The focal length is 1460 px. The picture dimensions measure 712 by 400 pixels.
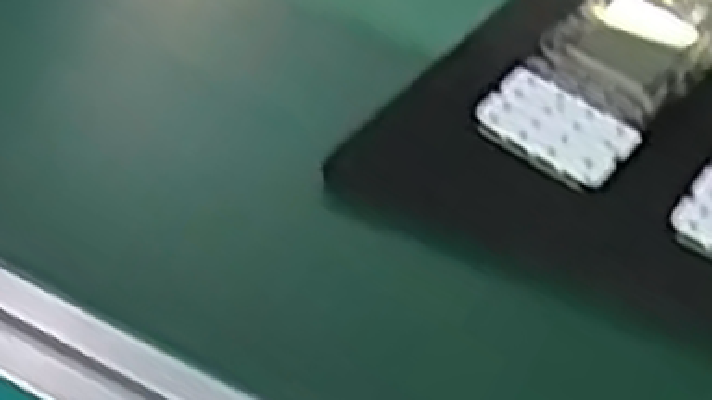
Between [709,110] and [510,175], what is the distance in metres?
0.090

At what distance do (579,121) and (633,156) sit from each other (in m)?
0.030

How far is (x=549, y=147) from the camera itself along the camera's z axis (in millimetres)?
621

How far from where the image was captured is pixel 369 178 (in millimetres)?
622

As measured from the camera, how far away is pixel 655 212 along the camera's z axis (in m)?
0.590

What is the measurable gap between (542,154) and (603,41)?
0.067m

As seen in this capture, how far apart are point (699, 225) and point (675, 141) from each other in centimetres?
4.5

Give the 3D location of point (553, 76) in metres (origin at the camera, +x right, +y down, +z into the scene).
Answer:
(0.087, -0.055, 0.643)

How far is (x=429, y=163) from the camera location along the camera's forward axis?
62.1cm

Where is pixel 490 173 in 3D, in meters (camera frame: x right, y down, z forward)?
(0.057, -0.011, 0.614)

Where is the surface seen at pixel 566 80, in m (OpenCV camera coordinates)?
(0.093, -0.053, 0.639)

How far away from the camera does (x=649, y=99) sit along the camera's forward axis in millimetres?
626

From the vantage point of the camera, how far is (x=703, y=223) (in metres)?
0.579

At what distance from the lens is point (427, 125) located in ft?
2.093

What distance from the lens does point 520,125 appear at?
0.630m

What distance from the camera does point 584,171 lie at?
61.0 centimetres
